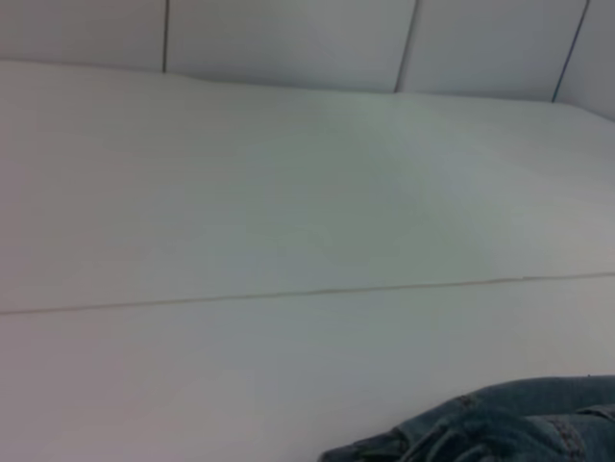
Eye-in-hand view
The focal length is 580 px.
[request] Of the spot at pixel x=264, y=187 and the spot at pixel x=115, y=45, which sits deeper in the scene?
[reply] the spot at pixel x=115, y=45
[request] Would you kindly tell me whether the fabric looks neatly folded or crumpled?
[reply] The part of the fabric in view looks crumpled.
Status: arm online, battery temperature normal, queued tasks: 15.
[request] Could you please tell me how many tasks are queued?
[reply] There are 15 tasks queued.
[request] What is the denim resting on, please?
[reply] On the white surface
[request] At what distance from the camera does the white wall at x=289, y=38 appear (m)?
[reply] 0.928 m
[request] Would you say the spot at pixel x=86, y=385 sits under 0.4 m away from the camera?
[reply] yes
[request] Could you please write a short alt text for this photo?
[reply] A crumpled piece of blue denim lies at the lower right of a mostly bare white surface.
